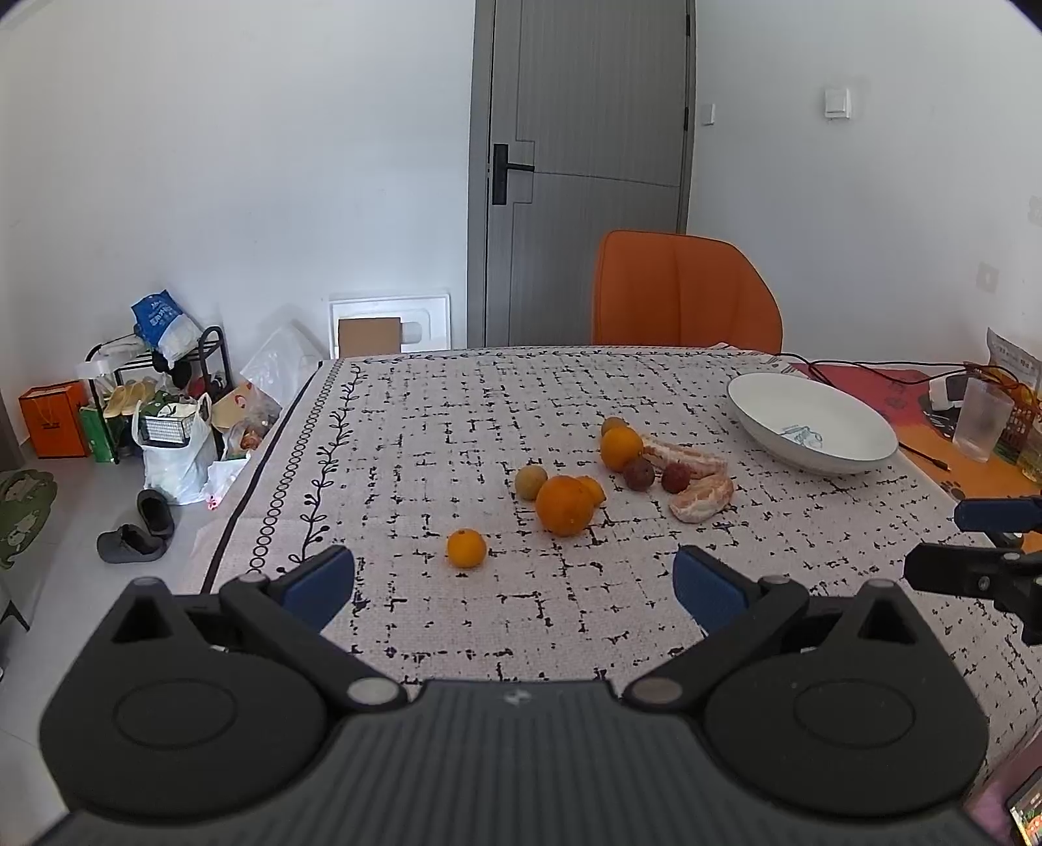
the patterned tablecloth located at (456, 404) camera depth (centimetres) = 51
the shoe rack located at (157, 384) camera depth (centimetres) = 157
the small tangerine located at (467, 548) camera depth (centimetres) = 30
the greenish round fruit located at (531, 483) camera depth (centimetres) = 37
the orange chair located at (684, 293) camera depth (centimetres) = 99
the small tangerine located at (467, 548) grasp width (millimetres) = 27
